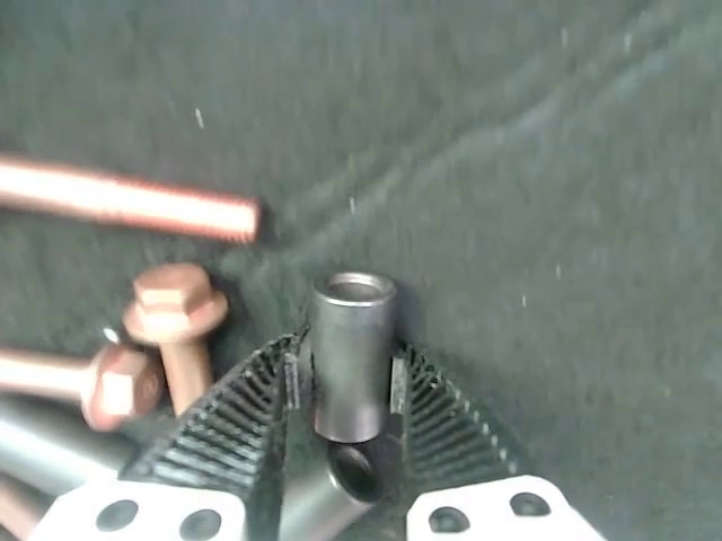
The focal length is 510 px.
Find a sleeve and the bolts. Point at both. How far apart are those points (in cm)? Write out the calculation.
Sleeve: at (353, 321), depth ≈ 11.8 cm
Bolts: at (172, 310), depth ≈ 13.9 cm
Difference in the image plane ≈ 4.9 cm
Depth difference = 13.9 - 11.8 = 2.1 cm
Total distance = √(difference in the image plane² + depth difference²) = √(4.9² + 2.1²) = 5.3 cm
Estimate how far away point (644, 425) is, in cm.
14.9
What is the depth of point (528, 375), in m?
0.149
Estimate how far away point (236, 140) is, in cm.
13.5
